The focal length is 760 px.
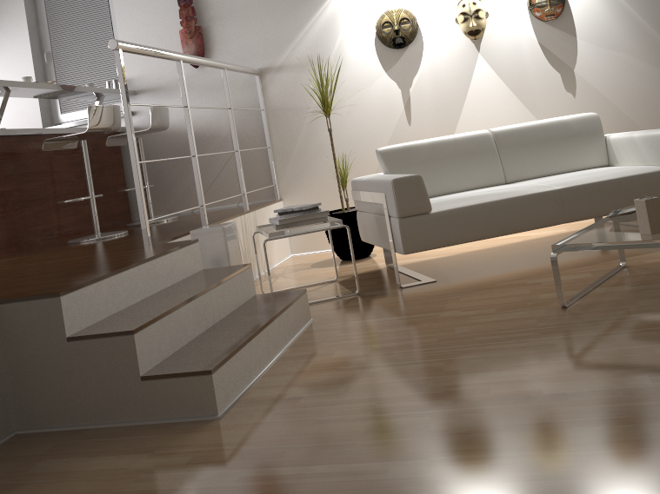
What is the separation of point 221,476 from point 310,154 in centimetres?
405

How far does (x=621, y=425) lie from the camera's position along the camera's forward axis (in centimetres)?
199

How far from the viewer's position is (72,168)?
545cm

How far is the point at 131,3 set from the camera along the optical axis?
603cm

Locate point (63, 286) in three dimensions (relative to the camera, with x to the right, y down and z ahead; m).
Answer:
(-0.95, 0.14, 2.74)

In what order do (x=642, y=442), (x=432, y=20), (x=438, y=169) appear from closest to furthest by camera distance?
(x=642, y=442) < (x=438, y=169) < (x=432, y=20)

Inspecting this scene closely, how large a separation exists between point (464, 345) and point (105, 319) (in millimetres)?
1301

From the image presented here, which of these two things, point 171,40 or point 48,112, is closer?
point 171,40

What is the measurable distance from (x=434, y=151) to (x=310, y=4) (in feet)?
6.14

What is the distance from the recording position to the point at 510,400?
2.27m

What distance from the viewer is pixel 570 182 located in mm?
4150

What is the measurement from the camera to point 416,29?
554cm

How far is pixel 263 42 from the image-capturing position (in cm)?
584

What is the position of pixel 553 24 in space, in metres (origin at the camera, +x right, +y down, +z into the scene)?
(1.61, -1.59, 5.35)

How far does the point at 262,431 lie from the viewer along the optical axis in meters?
2.33

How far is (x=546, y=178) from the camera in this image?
4.51 meters

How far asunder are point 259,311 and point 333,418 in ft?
3.38

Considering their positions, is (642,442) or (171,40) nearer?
(642,442)

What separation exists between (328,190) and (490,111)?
53.7 inches

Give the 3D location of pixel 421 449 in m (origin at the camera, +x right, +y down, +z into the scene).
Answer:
(0.23, 0.50, 2.04)

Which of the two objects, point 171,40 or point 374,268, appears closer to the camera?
point 374,268

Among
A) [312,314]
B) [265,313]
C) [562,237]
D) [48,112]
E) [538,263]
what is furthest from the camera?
[48,112]

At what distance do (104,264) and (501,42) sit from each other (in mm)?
3484
